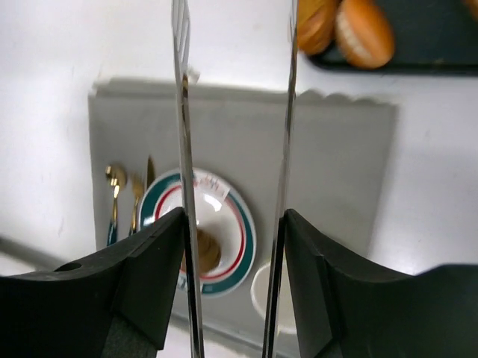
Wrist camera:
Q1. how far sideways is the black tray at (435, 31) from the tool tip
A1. 8.3 inches to the right or so.

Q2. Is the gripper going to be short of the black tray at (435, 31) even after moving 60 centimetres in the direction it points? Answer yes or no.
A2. no

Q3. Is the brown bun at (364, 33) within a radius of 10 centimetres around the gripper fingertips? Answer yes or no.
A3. no

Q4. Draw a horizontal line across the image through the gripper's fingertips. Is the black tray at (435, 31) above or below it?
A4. In the image, the black tray at (435, 31) is above the gripper's fingertips.

